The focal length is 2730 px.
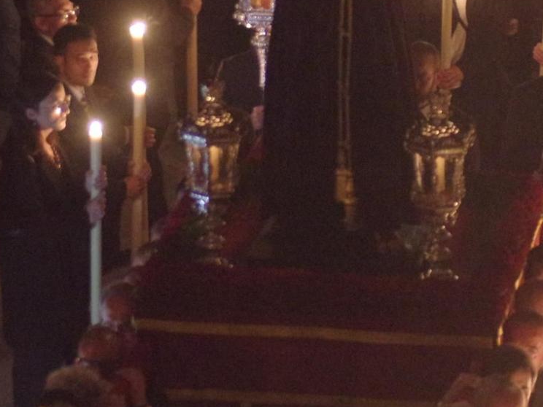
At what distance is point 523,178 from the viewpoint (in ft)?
39.3

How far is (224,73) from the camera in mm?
13683

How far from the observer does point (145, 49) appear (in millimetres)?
14926

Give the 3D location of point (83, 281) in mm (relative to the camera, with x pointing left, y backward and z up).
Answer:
(865, -12563, -358)

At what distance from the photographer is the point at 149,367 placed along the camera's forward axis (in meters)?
10.3

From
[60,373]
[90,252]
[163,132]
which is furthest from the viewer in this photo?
[163,132]

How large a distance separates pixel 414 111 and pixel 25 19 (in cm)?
727

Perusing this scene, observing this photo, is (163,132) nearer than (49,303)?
No

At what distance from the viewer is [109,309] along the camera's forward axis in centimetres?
1064

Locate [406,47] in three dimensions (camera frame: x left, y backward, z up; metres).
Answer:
(-0.53, -10.62, 0.61)

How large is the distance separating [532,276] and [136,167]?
169 cm

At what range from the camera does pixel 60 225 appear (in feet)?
40.6

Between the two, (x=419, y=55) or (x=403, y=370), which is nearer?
(x=403, y=370)

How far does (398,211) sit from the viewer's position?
10549 millimetres

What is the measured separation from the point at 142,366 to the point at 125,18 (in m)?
4.76

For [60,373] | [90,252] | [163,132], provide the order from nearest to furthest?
[60,373], [90,252], [163,132]

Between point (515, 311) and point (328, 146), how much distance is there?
980 mm

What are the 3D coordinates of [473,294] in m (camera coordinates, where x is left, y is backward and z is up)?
(-0.75, -10.22, -0.34)

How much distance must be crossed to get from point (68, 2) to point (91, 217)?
2702 mm

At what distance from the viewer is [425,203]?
10419 mm

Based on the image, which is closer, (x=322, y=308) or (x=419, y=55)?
(x=322, y=308)

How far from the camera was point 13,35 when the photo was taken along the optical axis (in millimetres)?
16785

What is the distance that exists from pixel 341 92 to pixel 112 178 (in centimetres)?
357
